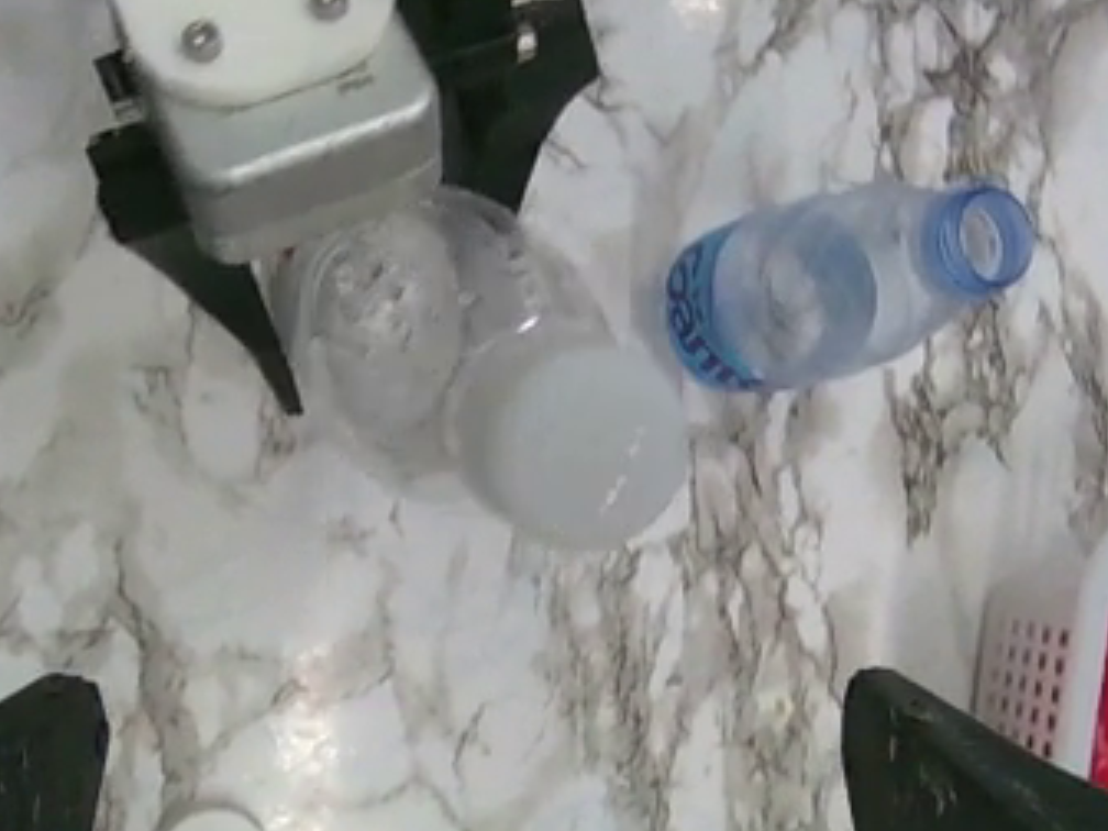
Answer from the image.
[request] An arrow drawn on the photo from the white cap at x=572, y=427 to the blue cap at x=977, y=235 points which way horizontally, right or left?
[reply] right
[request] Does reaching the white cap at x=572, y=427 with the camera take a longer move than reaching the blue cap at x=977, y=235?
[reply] no
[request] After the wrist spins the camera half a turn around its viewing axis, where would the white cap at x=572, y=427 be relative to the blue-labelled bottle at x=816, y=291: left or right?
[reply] right
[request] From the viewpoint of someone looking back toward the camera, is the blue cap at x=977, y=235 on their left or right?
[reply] left
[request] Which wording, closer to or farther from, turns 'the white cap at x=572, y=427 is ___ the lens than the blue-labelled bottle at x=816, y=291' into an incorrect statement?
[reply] farther from
